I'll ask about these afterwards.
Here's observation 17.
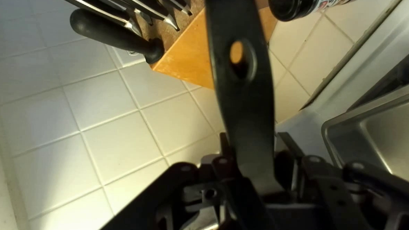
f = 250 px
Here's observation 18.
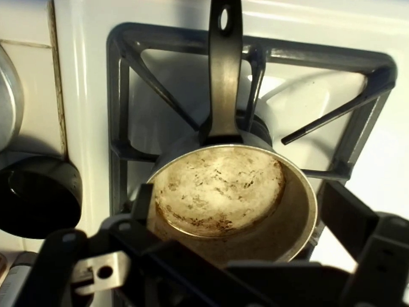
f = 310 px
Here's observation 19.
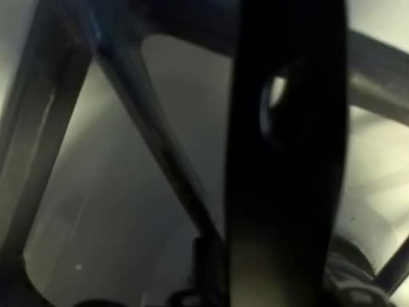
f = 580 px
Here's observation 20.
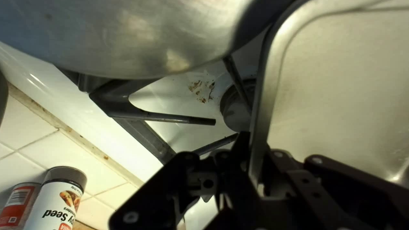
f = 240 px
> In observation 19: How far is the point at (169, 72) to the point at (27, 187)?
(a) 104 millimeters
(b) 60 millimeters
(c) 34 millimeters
b
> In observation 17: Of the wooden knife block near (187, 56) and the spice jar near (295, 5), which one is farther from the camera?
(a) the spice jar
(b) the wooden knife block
b
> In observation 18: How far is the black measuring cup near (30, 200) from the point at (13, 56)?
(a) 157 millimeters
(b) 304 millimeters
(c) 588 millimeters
a
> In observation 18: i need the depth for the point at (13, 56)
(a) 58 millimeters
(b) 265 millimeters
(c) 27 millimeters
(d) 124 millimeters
b
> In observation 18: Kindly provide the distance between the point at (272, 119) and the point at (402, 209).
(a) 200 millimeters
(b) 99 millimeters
a
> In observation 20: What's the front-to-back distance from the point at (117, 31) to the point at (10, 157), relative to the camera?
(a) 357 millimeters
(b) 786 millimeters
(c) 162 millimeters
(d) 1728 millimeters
c
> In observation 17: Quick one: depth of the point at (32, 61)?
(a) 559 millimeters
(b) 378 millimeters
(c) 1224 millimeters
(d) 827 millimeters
a
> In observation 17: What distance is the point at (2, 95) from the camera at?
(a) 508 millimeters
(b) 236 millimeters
a
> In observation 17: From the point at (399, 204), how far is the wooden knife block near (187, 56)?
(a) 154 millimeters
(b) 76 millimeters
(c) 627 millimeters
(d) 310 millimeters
d
